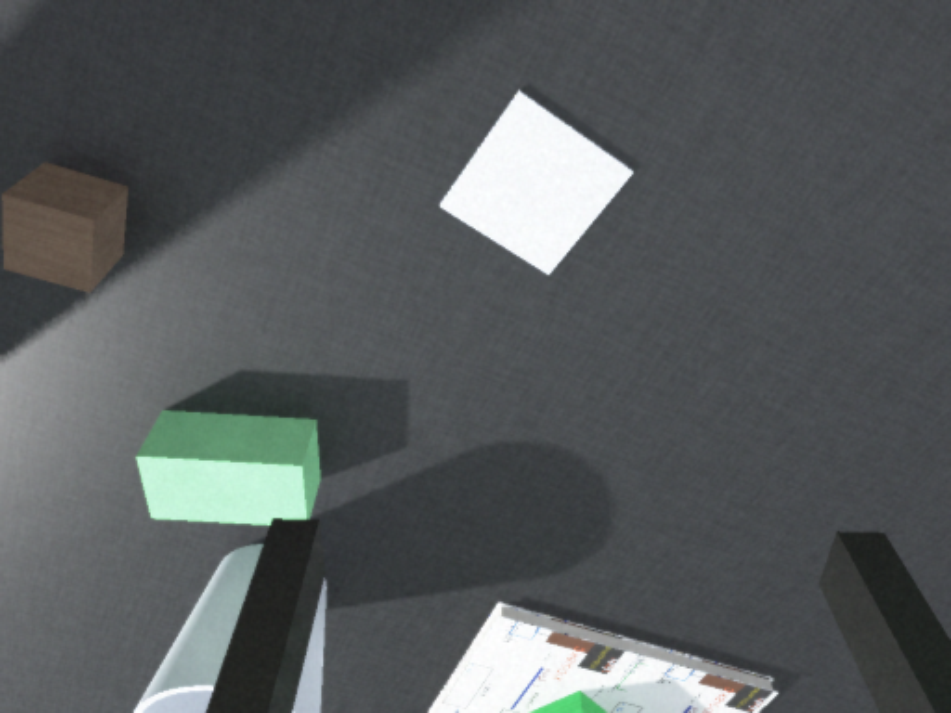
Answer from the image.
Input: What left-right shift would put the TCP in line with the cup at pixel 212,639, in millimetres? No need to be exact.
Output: About 142 mm to the left, I think.
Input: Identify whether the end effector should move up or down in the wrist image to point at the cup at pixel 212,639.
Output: Needs to go down.
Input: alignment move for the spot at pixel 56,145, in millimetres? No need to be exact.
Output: Move the gripper 181 mm to the left and 17 mm up.
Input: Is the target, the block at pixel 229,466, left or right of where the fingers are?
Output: I'm going with left.
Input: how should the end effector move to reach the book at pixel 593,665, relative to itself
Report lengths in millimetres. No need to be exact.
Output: The move is 49 mm to the right, 290 mm down and 199 mm forward.
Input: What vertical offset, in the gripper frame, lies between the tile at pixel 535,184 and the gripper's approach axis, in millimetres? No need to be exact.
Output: A correction of 4 mm up.
